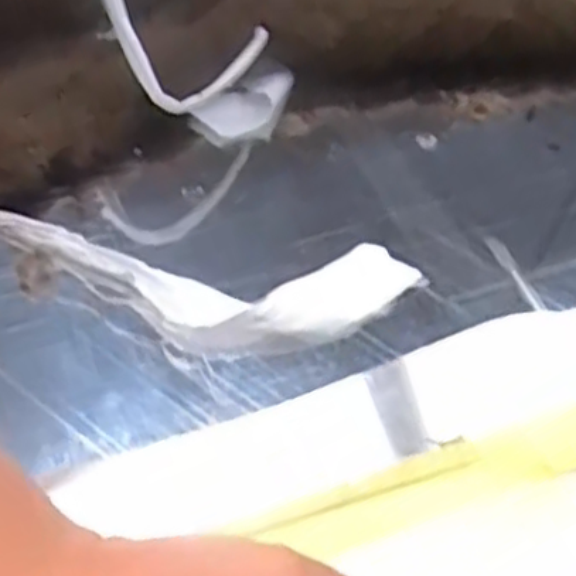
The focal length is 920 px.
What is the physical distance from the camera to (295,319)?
36.7 centimetres

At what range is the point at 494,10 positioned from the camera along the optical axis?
1.526ft

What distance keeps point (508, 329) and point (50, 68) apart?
0.229 metres

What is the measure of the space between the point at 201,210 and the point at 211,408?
0.130 metres

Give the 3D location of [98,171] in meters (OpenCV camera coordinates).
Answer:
(-0.088, -0.054, 0.418)

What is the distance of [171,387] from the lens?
0.357m

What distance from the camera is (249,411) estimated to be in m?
0.355

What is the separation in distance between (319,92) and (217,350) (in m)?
0.159

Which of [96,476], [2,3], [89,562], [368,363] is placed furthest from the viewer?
[2,3]

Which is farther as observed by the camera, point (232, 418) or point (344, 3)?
point (344, 3)

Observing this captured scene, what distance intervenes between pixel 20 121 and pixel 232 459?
0.168 metres

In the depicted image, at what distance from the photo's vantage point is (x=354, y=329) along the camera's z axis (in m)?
0.381

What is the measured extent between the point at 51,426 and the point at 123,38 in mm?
157

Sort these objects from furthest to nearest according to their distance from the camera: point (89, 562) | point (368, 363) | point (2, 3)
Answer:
point (2, 3), point (368, 363), point (89, 562)

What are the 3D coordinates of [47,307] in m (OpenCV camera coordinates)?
(-0.099, 0.008, 0.374)

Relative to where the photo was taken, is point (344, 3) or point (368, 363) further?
point (344, 3)

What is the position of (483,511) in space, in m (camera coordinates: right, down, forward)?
(0.069, 0.079, 0.341)

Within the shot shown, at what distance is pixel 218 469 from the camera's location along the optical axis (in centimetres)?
35.4

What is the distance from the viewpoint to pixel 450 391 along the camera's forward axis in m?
0.387

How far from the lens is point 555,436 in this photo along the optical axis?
35.5 centimetres

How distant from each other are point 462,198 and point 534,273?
0.155ft

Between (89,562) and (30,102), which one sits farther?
(30,102)

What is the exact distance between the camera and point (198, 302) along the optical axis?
385 millimetres
